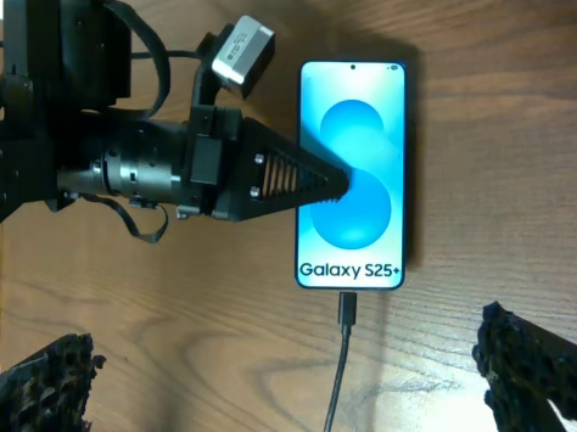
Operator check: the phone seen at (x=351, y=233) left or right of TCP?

right

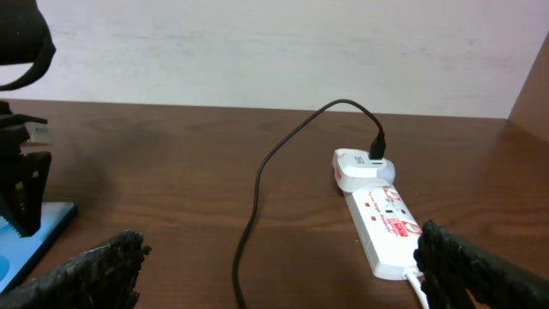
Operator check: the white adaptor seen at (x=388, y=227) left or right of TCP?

right

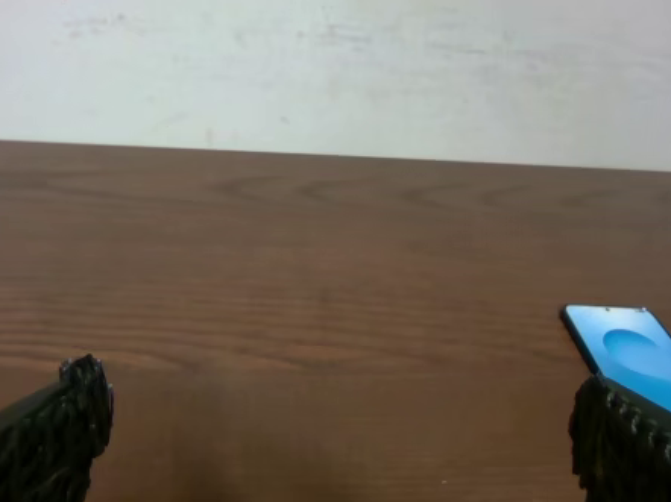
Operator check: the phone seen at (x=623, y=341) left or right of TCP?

right

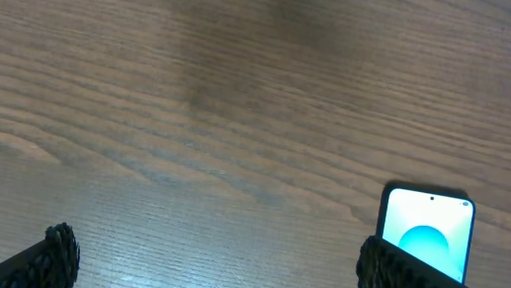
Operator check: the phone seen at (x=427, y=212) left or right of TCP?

right

